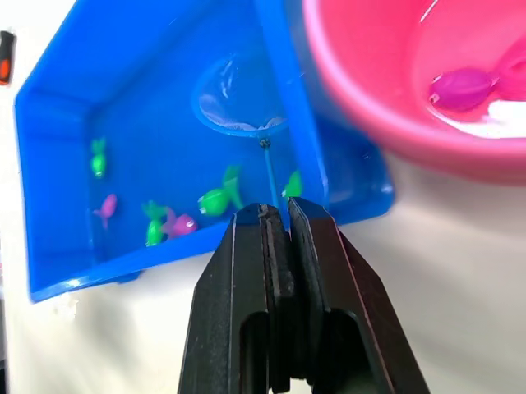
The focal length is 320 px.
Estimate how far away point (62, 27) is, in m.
0.229
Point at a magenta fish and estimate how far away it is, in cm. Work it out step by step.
Position in the image: (463, 86)
Edge pixels: (463, 69), (463, 112)
Size in pixels = 112 − 69 = 43 px
Real size ≈ 1.7 cm
Depth = focal length × real size ÷ size in pixels = 320 × 1.7 ÷ 43 = 12.7 cm
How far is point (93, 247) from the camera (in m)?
0.303
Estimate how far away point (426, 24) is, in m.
0.139
